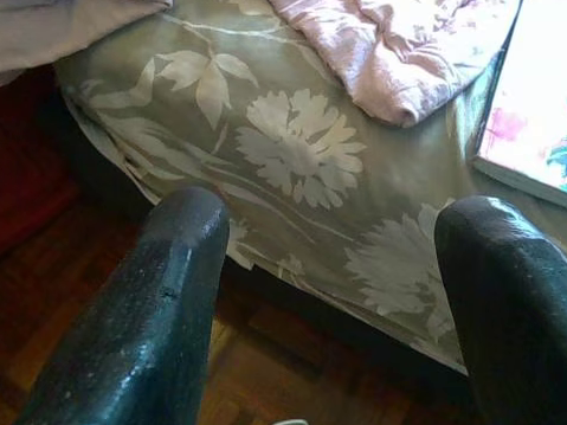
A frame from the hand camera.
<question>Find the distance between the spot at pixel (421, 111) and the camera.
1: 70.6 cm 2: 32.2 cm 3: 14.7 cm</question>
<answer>2</answer>
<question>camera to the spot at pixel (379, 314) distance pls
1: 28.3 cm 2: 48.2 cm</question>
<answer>2</answer>
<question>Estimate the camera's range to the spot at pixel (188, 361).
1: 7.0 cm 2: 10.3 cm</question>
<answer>1</answer>
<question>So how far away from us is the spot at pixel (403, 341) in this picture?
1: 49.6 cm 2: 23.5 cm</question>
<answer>1</answer>
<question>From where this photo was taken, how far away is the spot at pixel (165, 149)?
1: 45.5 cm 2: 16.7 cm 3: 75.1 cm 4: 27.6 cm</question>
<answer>1</answer>
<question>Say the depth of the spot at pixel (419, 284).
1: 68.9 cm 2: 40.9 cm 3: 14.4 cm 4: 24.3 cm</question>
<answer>2</answer>
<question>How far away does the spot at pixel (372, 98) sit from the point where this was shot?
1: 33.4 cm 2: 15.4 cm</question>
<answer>1</answer>
